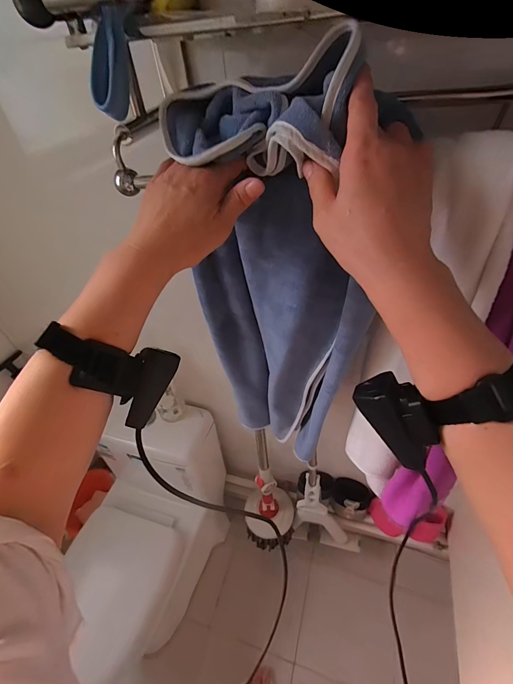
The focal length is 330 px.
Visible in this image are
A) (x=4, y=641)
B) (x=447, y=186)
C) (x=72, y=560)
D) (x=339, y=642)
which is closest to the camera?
(x=4, y=641)

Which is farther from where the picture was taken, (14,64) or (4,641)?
(14,64)

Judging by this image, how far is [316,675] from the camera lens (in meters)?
1.11

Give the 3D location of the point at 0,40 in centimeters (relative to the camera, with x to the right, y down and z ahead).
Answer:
(-85.2, -100.2, 111.0)

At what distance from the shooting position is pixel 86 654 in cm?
93.3

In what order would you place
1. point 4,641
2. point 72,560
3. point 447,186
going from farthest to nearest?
point 72,560 → point 447,186 → point 4,641

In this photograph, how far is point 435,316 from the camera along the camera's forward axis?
208mm

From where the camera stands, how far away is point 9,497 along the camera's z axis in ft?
0.71

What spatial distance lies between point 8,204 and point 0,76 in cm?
46.5

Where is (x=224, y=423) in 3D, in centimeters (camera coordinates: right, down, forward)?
(-10.4, 26.1, 106.6)

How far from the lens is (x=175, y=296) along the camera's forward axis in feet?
2.99

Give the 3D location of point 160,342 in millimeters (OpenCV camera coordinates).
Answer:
(-267, 1, 927)

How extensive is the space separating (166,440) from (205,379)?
209mm

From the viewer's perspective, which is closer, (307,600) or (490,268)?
(490,268)

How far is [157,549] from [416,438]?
108.3cm

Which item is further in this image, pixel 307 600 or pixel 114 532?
pixel 307 600

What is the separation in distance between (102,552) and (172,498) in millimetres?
256

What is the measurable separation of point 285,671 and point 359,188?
4.973 feet

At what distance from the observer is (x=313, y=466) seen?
871mm

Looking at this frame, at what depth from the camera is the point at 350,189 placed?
22.2 centimetres

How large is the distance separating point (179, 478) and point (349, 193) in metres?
0.93

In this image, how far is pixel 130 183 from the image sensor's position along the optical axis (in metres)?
0.39

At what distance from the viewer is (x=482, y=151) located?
248 millimetres
